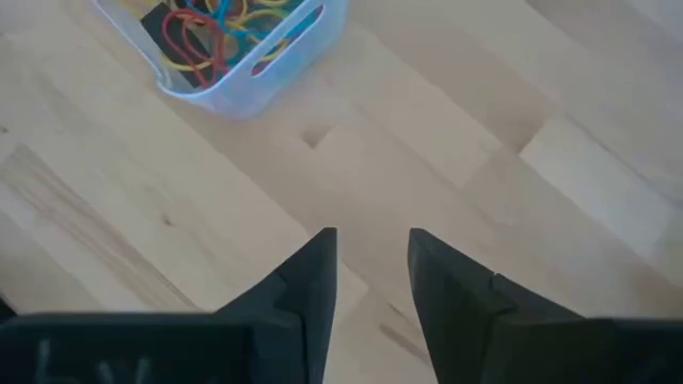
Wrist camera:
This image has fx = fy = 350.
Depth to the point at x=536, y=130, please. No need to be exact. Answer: 10 in from the camera.
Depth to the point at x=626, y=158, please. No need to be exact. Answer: 10 in from the camera.
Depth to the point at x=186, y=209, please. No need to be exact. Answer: 10 in from the camera.
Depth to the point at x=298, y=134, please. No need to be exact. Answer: 10 in from the camera.
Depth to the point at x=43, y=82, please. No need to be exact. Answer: 10 in from the camera.
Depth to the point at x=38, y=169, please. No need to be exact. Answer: 10 in from the camera.
